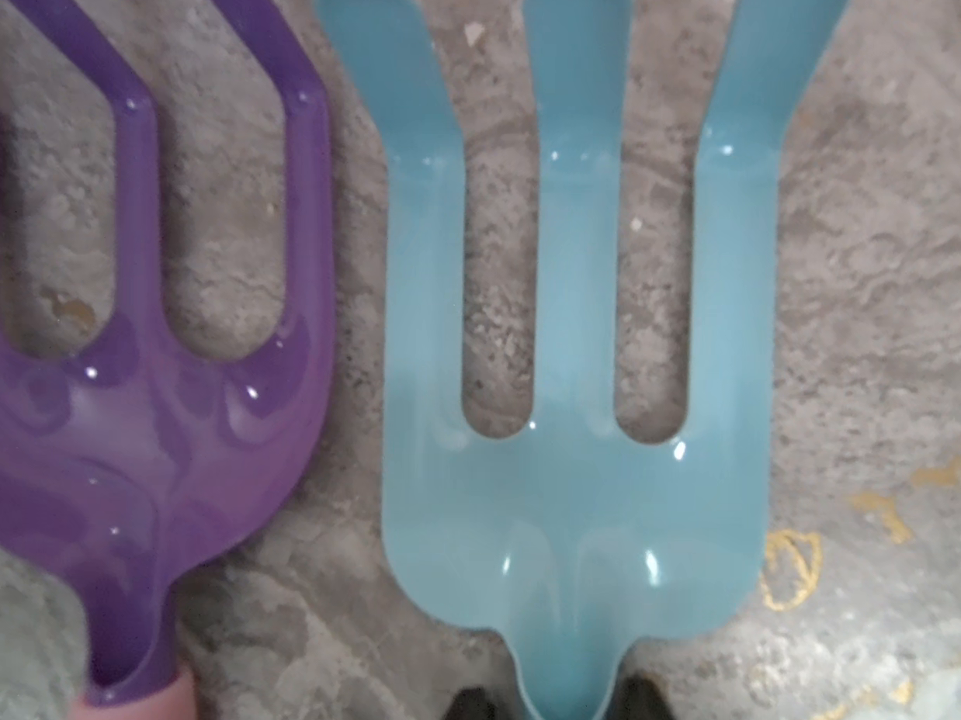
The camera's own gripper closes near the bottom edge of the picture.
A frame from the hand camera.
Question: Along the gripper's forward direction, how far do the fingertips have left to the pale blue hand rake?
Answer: 8 millimetres

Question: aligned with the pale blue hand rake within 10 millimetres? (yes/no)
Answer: no

